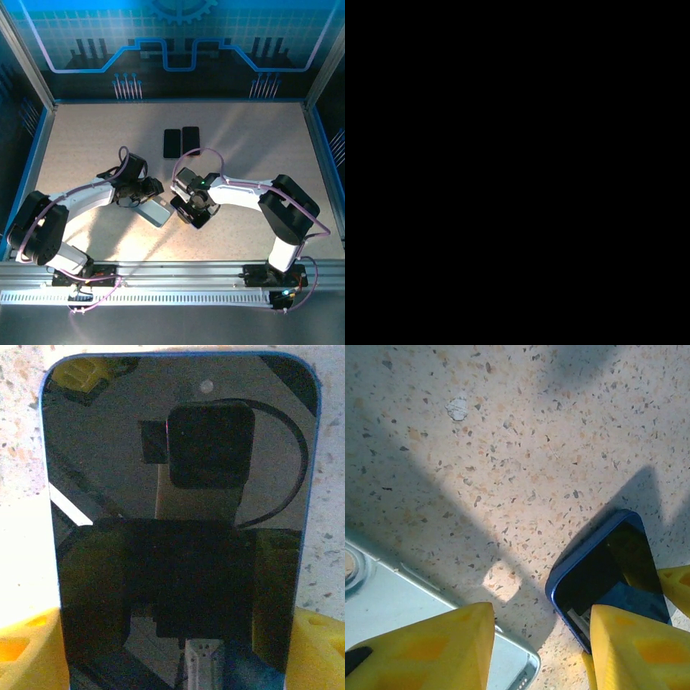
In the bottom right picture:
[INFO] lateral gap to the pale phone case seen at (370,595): Left by 0.063 metres
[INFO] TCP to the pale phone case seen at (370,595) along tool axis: 0.013 metres
